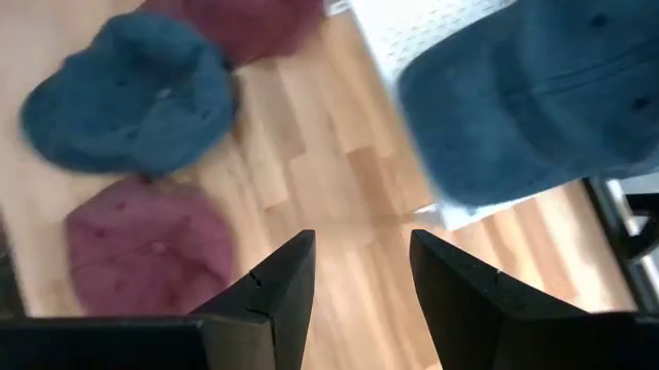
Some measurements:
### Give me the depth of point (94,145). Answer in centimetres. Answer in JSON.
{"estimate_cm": 35.6}

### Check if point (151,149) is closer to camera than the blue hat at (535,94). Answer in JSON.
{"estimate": false}

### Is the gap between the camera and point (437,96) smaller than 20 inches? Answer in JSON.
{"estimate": true}

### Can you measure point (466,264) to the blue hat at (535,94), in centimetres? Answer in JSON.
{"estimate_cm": 22.4}

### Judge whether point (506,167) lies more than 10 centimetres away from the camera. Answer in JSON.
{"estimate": true}

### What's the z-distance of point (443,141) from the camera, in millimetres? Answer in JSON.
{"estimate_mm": 267}

